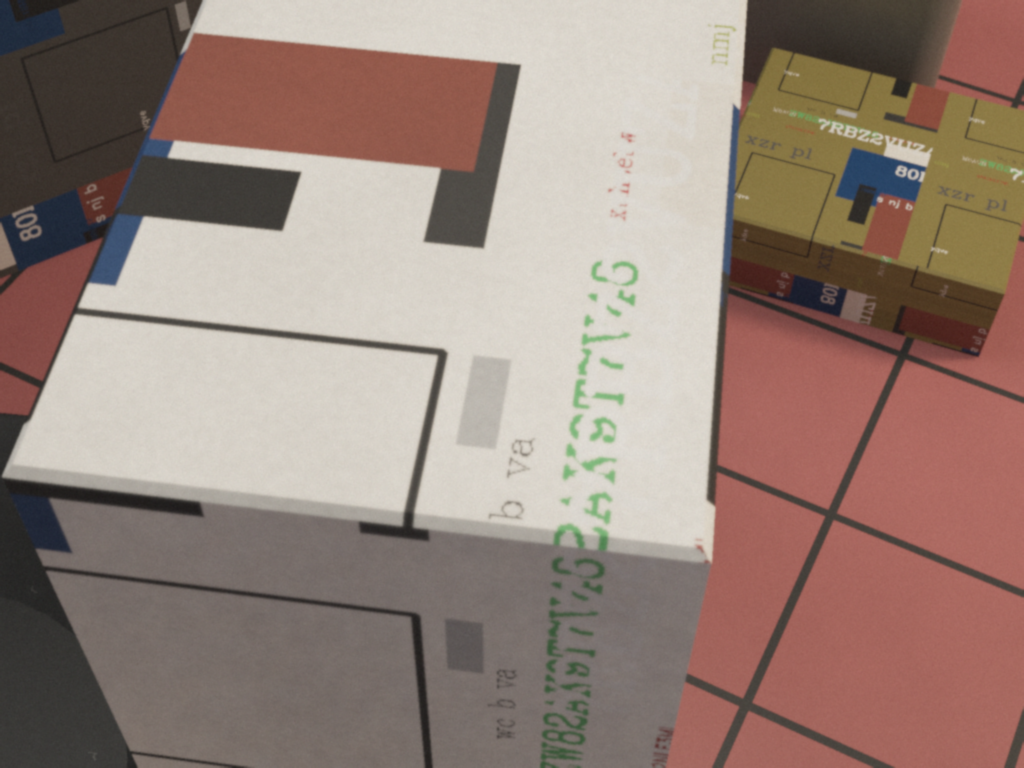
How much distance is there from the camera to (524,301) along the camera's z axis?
0.413 ft

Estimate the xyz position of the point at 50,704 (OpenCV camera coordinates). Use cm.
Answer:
(-10.3, 7.1, 32.8)

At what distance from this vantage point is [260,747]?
150 millimetres

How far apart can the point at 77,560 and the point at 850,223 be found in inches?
11.77

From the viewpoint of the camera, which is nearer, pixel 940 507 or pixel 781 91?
pixel 940 507

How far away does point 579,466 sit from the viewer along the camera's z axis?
11.5cm

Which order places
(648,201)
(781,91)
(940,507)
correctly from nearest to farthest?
(648,201)
(940,507)
(781,91)

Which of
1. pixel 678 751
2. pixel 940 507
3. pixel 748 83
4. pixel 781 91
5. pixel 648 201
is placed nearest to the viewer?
pixel 648 201

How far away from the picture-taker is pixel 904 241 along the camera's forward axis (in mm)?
386

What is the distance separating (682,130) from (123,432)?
0.193 ft

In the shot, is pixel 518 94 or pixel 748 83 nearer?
pixel 518 94

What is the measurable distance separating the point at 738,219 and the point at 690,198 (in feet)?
0.86

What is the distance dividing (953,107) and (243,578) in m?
0.34

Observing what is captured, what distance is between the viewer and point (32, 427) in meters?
0.12

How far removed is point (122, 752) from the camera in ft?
1.05

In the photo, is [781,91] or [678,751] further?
[781,91]

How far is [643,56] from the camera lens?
14.6cm

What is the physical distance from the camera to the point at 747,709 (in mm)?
333

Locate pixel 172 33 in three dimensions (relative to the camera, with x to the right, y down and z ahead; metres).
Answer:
(-0.088, -0.091, 0.384)

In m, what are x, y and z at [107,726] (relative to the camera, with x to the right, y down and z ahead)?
(-0.089, 0.076, 0.325)

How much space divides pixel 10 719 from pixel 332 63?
23.0 centimetres

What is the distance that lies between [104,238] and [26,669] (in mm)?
229

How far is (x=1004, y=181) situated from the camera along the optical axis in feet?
1.31
